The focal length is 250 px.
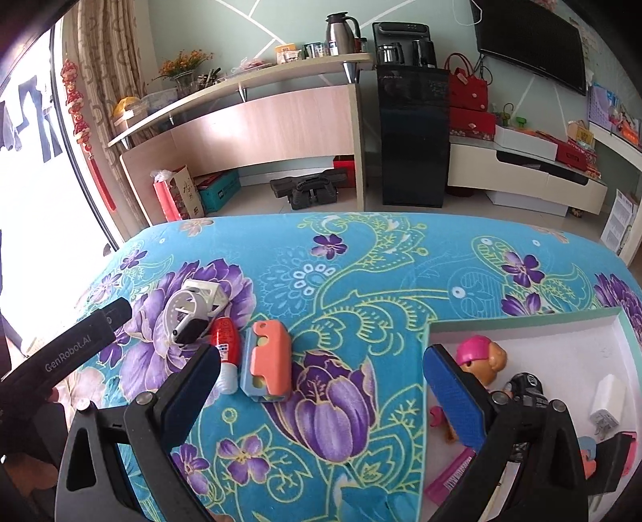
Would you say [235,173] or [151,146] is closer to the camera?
[151,146]

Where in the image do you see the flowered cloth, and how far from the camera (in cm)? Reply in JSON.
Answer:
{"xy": [360, 257], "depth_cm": 27.2}

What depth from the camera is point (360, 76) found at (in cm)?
94.4

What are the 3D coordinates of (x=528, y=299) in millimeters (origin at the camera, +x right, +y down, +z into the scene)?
(225, 25, 193)

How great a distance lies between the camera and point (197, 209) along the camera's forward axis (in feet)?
4.268

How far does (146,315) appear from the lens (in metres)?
0.253

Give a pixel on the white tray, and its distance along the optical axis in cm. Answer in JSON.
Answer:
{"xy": [524, 322], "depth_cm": 15.6}

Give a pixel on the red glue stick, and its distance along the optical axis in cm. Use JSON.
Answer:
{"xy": [226, 353], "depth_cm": 19.2}

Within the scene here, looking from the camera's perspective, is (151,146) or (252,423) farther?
(151,146)

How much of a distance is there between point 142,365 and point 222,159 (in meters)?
1.452

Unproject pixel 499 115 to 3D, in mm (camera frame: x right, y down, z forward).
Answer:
(1053, -944, 914)

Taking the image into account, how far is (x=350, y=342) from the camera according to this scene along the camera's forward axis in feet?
0.677

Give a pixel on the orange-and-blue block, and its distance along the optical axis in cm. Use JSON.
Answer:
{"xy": [267, 365], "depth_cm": 17.9}

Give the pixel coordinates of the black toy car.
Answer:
[525,391]

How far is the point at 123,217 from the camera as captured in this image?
1092 millimetres

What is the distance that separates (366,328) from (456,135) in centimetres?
128.6

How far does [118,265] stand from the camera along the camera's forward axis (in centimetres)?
35.3

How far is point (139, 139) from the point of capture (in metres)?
1.031

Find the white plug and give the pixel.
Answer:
[605,401]

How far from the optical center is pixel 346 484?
121mm

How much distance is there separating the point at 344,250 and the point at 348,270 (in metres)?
0.032

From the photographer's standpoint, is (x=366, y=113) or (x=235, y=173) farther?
(x=235, y=173)

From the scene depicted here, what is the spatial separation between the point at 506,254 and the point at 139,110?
157.1cm
